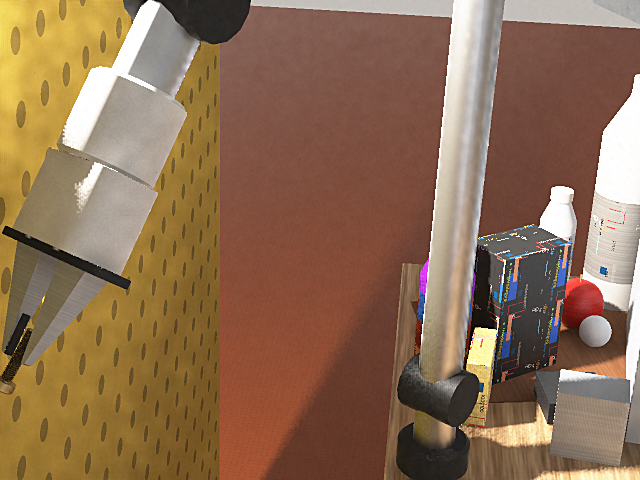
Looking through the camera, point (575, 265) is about 3.12 m away.
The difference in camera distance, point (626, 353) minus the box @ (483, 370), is 0.19 m.
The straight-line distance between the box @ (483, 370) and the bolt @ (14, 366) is 0.65 m.
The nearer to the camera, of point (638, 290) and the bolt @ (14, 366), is the bolt @ (14, 366).
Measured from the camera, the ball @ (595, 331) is 1.42 m away.
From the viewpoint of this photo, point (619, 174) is 1.47 m away.
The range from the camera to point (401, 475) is 1.18 m.
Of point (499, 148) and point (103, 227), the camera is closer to point (103, 227).
